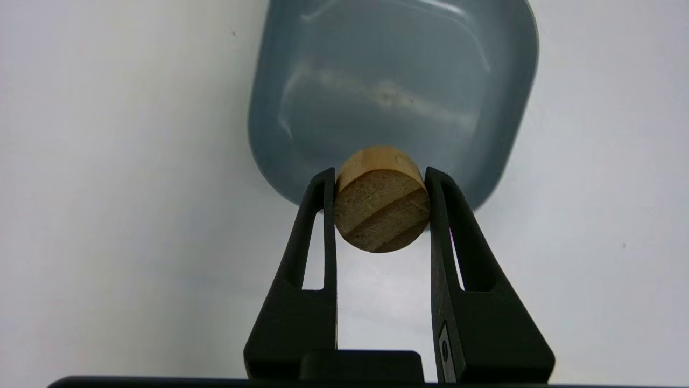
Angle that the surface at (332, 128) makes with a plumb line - 89 degrees
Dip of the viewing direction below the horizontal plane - 79 degrees
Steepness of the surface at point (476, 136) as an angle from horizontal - 36 degrees
